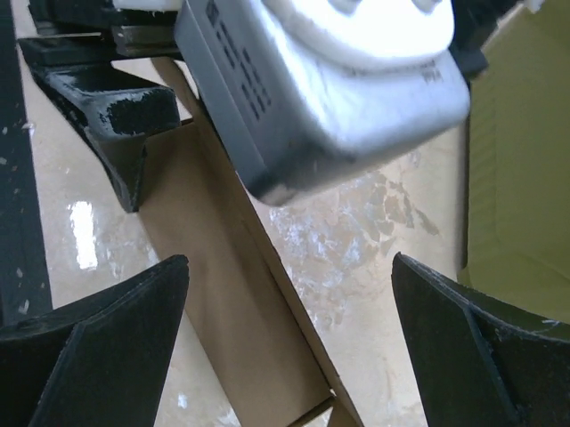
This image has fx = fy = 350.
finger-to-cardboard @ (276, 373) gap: 2.5 in
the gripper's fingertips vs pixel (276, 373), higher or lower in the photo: higher
